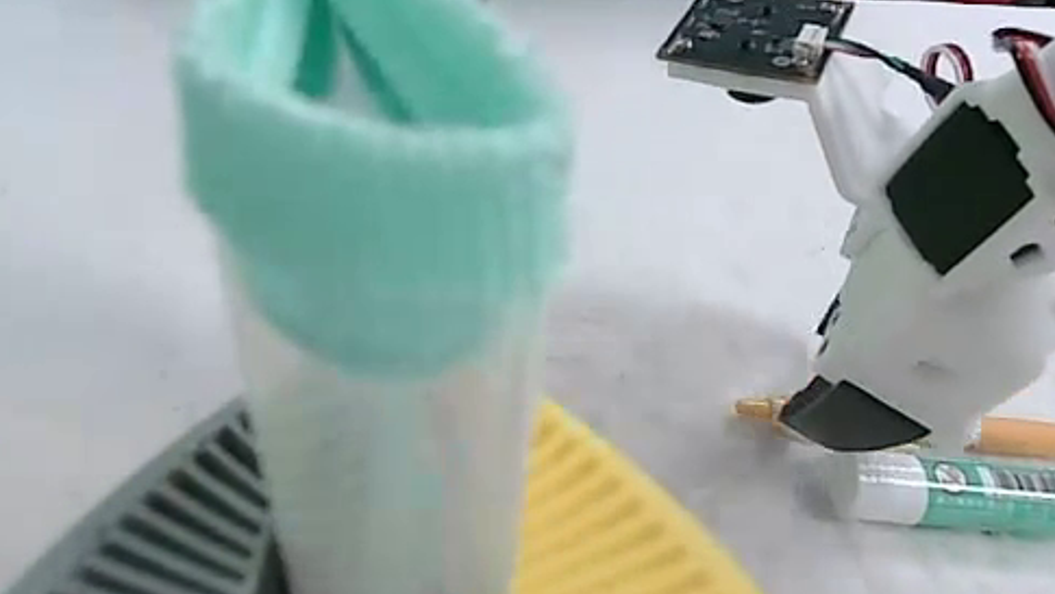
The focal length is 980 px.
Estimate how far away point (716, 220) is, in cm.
37.1
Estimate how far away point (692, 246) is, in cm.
36.0
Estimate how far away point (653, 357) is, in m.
0.322
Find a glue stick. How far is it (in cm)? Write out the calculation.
Pixel: (986, 497)
Edges: (967, 529), (975, 460)
Size in the image = √((975 − 967)² + (529 − 460)²) = 69 px
True size ≈ 2.1 cm
Distance from the camera = focal length × true size ÷ size in the image = 980 × 2.1 ÷ 69 = 29.8 cm
